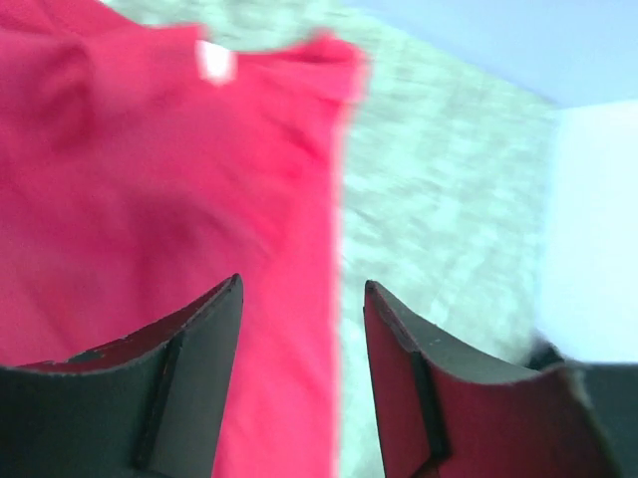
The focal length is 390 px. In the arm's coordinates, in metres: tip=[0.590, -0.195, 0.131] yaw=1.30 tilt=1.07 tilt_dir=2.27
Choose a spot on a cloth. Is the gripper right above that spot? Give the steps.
Cloth: at (156, 181)
Spot straight below the gripper: (180, 262)
Offset right in the picture ≈ -0.015 m
Offset up in the picture ≈ 0.044 m
Picture right, in the arm's axes = (cos(yaw), sin(yaw)) = (cos(1.30), sin(1.30)) = (0.267, 0.964)
Picture up, in the arm's axes = (-sin(yaw), cos(yaw)) = (-0.964, 0.267)
Move = offset right * picture right + offset up * picture up = -0.015 * (0.267, 0.964) + 0.044 * (-0.964, 0.267) = (-0.046, -0.003) m
New position = tip + move = (0.590, -0.195) + (-0.046, -0.003) = (0.544, -0.198) m
Distance to move = sqrt((-0.046)^2 + (-0.003)^2) = 0.046 m
Lined up (within 0.02 m)? 0.046 >= 0.02, so no
